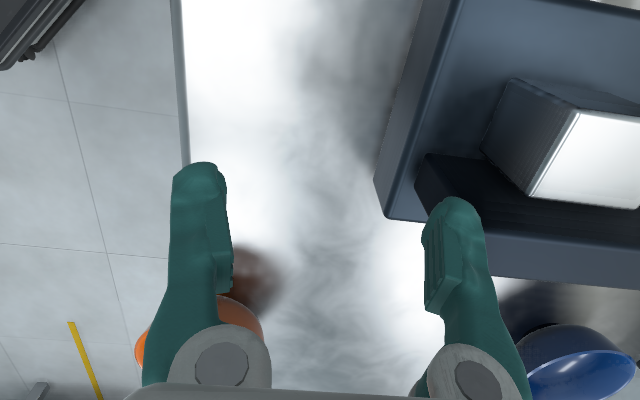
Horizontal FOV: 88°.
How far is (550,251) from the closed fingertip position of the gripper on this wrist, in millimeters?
89

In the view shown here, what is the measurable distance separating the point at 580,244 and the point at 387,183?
0.102 meters

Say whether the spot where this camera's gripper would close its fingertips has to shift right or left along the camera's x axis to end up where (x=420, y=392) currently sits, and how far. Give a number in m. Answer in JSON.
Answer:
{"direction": "right", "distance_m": 0.018}

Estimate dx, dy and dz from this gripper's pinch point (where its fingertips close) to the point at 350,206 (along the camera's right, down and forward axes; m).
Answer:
(0.020, 0.004, 0.139)

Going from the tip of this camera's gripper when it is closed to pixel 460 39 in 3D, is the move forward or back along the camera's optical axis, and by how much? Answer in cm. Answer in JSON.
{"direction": "forward", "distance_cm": 2.9}

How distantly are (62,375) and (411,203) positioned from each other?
7.502 ft

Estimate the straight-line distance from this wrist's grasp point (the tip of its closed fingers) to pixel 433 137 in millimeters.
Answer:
87

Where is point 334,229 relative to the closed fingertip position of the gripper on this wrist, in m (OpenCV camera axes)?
(0.008, 0.023, 0.152)

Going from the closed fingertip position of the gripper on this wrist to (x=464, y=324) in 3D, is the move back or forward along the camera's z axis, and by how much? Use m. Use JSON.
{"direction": "back", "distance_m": 0.041}

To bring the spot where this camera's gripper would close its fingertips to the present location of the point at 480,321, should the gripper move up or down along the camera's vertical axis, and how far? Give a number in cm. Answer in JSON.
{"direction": "down", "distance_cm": 2.8}

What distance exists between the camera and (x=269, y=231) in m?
0.274

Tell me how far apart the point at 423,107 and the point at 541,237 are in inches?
3.19

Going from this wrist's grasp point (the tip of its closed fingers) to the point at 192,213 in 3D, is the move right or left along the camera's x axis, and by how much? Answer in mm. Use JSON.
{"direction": "left", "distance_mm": 39}

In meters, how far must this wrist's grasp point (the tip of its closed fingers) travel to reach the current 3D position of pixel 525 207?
0.088

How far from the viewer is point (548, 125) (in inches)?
5.24

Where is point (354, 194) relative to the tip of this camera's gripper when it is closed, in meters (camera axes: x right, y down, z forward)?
(0.023, -0.006, 0.133)

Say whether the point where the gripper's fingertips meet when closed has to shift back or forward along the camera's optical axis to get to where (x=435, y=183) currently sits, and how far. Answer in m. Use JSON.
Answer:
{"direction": "forward", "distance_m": 0.041}

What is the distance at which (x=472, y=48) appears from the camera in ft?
0.507

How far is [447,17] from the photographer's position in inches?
5.90

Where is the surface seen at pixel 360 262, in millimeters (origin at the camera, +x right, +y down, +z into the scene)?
(36, 55, 296)
